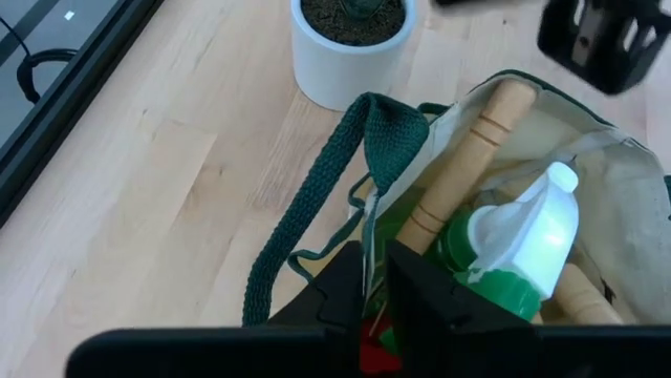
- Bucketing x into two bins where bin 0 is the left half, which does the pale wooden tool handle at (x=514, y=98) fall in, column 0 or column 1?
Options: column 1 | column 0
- column 1
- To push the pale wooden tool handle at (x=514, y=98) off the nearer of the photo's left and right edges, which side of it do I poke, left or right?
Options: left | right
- left
